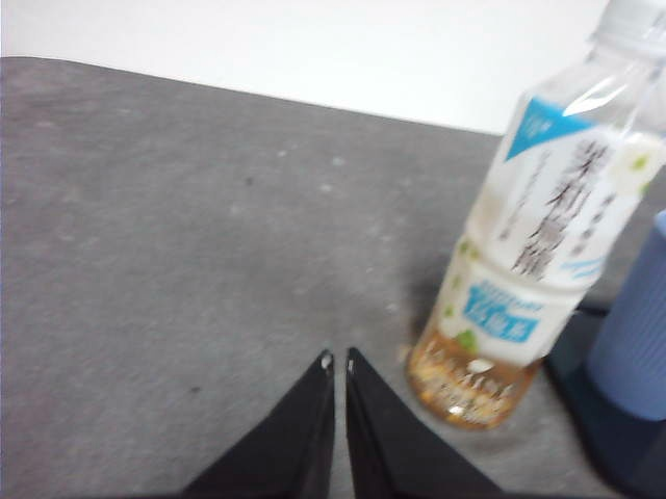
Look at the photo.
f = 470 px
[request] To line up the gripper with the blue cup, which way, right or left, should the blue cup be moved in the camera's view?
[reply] left
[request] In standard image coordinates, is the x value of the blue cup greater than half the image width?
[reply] yes
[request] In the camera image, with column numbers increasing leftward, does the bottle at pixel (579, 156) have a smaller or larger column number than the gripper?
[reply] smaller
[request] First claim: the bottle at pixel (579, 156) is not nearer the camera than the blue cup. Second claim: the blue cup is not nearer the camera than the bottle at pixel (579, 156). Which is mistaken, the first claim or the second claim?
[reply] the first claim
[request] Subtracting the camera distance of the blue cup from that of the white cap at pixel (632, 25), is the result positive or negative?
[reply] negative
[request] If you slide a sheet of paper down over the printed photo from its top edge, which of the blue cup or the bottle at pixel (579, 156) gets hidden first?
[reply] the bottle
